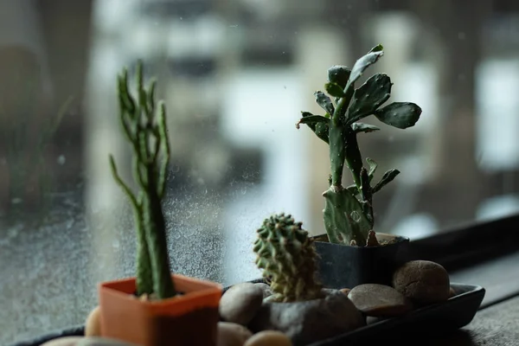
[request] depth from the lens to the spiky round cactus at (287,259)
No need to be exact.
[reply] 61 centimetres
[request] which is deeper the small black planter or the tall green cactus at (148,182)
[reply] The small black planter
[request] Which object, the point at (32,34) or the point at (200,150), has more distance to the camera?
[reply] The point at (200,150)
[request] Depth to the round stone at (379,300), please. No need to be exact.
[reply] 64 centimetres
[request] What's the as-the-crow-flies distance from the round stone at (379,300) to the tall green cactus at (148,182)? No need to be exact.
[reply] 17 centimetres
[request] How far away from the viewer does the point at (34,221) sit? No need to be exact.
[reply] 62 centimetres
